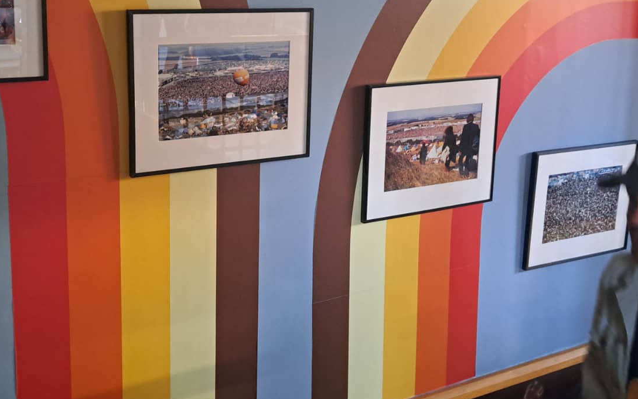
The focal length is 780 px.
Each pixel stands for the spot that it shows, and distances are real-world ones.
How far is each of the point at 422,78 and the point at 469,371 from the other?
1.17m

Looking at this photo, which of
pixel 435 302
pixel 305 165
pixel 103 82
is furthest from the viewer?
pixel 435 302

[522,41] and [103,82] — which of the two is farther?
[522,41]

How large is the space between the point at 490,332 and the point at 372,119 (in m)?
1.07

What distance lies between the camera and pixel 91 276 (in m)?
2.15

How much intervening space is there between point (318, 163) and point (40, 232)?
88cm

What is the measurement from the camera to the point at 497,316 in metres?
3.09

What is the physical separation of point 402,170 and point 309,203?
14.4 inches

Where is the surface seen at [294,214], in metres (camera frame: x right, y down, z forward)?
(-0.08, 0.05, 2.46)

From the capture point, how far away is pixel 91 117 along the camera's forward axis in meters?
2.05

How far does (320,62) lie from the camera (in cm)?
239

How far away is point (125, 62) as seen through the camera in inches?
81.3

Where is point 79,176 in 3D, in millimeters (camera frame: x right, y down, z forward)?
(-645, -61, 2067)

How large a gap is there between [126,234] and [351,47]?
905 mm

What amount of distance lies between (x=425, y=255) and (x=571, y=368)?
983 mm

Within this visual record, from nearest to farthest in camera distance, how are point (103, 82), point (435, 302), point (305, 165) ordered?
point (103, 82)
point (305, 165)
point (435, 302)

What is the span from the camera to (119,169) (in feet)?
6.98

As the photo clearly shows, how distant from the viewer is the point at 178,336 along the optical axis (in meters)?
2.34

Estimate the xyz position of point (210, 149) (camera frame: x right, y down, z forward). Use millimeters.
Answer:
(-316, -147, 2245)

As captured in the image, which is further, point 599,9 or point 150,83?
point 599,9

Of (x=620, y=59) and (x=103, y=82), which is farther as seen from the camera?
(x=620, y=59)

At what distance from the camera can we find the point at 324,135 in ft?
8.08

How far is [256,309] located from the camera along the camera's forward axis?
2.47 meters
